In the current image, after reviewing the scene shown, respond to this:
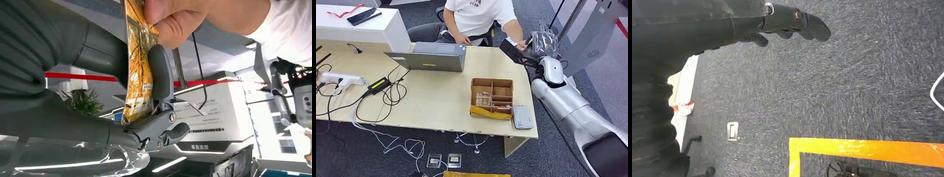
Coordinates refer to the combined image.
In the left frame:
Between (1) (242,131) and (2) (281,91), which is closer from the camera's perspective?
(2) (281,91)

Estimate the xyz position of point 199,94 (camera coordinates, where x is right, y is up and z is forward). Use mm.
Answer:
(1526, -163, 5666)

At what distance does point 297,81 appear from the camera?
4.425 ft

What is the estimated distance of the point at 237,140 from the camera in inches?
186.76

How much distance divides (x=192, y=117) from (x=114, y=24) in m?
4.75

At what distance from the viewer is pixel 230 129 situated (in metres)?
4.89

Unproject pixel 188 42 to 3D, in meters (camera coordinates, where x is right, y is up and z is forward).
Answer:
(0.541, 0.797, 2.698)

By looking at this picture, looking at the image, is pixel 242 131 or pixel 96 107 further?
pixel 242 131

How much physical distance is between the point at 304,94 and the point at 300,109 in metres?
0.14

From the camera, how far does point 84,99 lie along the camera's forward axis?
2.74m

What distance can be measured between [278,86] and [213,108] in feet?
12.76

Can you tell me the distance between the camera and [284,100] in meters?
1.56

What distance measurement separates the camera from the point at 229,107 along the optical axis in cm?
492.5

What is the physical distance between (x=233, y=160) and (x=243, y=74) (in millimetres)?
3948

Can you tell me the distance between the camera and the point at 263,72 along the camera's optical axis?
10.020 feet

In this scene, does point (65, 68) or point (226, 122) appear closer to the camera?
point (65, 68)

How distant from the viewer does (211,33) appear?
2.52 m
